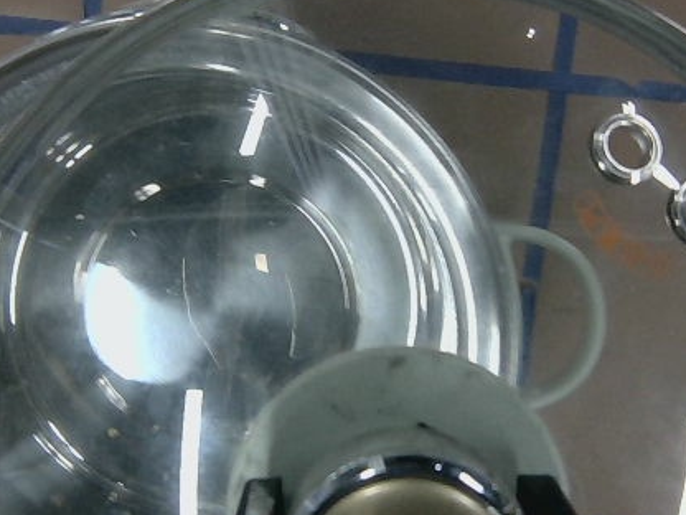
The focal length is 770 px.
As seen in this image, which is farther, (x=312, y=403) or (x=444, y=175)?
(x=444, y=175)

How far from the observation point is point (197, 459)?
283 mm

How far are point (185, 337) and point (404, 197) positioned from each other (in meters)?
0.097

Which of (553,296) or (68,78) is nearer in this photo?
(68,78)

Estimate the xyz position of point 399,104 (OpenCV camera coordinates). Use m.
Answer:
(0.019, -0.052, 0.261)

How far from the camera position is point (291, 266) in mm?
303

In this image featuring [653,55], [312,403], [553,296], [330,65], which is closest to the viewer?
[312,403]

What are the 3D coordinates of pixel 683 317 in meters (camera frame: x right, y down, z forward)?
(0.182, 0.032, 0.412)

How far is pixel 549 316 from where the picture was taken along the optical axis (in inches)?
16.17

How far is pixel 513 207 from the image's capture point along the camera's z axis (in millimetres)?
403

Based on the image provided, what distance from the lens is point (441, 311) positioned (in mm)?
298

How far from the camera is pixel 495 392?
0.528 feet

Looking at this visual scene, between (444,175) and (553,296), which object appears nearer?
(444,175)

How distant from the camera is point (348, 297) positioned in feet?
1.018

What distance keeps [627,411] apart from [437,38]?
0.224m

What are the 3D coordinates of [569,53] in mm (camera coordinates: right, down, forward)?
(117, -105, 394)

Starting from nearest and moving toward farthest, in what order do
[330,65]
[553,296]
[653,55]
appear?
[653,55], [330,65], [553,296]

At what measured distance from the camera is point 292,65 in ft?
0.781

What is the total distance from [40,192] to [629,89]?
0.304m

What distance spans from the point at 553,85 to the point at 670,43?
21.3 cm

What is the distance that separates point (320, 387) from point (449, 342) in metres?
0.147

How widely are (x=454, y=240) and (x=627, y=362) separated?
179 millimetres

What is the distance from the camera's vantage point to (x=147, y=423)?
27.5cm
